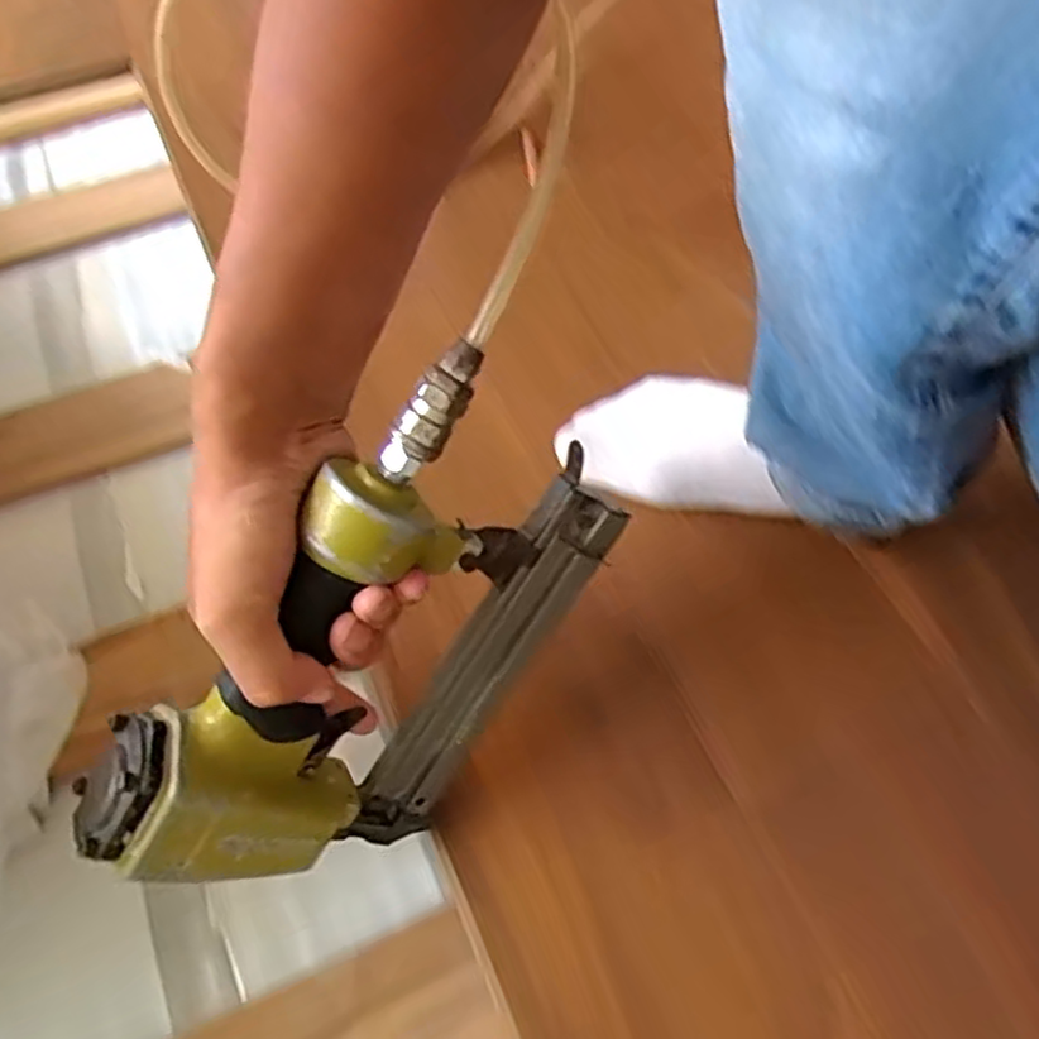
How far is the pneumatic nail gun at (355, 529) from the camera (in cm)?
40.5
